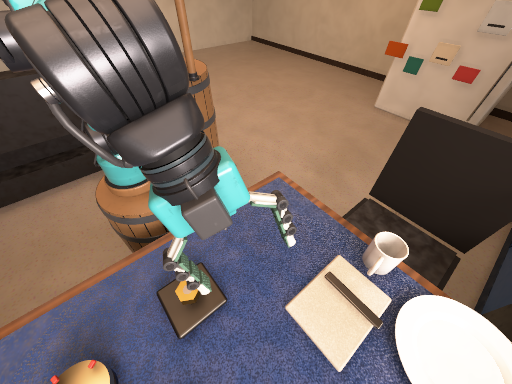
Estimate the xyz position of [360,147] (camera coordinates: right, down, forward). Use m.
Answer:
(1.124, -0.479, 2.344)

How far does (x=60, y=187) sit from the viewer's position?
73.26 inches

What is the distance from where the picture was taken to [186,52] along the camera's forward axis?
812 mm

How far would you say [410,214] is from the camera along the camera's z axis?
1.01 m

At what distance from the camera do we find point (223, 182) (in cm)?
19.3

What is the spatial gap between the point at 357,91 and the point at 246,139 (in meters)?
2.19

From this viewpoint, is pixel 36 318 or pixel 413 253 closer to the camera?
pixel 36 318

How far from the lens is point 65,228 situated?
1.58 meters

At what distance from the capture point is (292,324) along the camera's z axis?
0.51 meters

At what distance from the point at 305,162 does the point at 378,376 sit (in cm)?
184.7

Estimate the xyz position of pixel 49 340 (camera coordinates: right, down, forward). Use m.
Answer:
(-0.453, 0.326, 0.479)

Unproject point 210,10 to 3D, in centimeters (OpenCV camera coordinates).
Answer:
(-96.6, -385.4, 462.8)

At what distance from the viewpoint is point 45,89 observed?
5.09 inches

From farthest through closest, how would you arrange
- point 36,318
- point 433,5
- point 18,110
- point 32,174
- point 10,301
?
point 433,5 > point 32,174 > point 18,110 > point 10,301 > point 36,318

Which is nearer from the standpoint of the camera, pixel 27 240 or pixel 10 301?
pixel 10 301

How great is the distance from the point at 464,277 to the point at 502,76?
1909 mm

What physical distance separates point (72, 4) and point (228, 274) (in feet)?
1.88

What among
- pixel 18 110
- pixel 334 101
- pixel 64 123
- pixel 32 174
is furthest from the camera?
pixel 334 101

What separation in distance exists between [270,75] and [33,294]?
3990 mm

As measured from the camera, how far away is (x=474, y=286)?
1335 mm

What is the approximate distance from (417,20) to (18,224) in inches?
158.97

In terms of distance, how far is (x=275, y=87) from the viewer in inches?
136.02

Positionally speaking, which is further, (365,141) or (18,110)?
(365,141)
